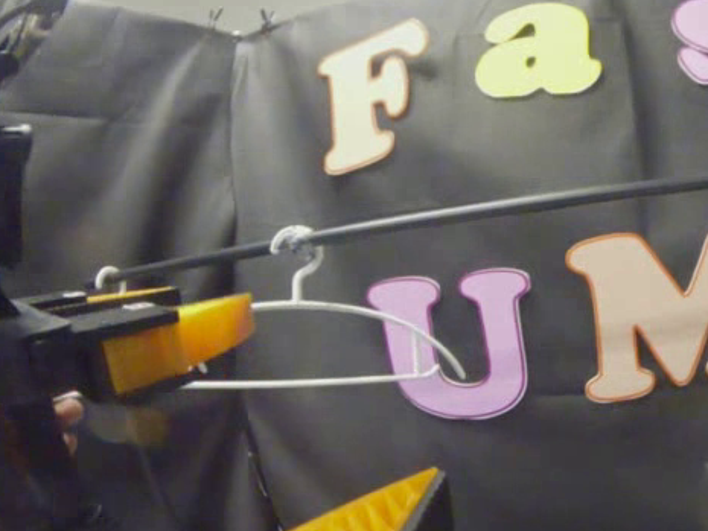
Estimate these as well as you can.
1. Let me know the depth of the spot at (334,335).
roughly 95.3 cm
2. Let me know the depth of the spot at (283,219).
roughly 104.0 cm
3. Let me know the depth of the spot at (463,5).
roughly 90.1 cm
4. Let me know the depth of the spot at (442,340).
roughly 85.2 cm
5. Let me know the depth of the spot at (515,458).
roughly 78.0 cm
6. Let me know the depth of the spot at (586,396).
roughly 72.4 cm
